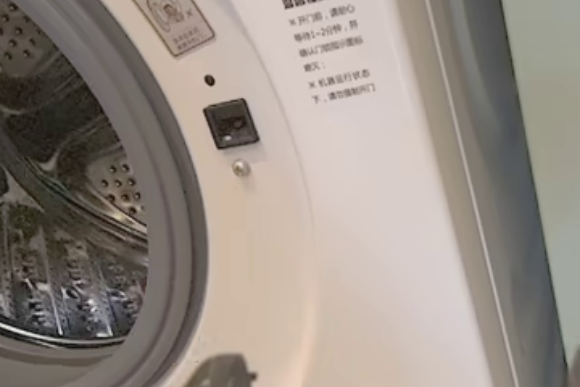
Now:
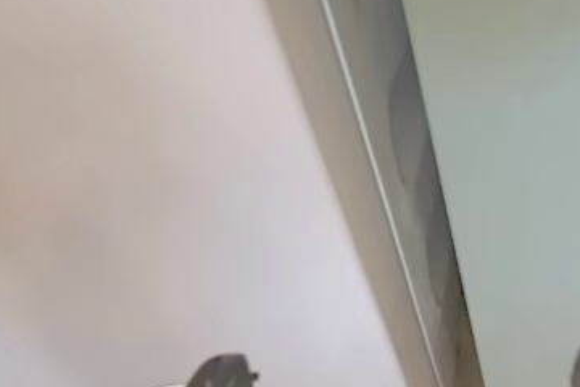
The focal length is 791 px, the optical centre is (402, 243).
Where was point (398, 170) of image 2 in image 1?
out of view
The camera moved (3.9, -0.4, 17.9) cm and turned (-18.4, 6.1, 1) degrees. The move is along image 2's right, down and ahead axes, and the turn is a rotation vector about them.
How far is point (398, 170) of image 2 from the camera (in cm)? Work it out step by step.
Same point in image 1: out of view, so can't triangulate
Depth by eye ~ 29.8 cm
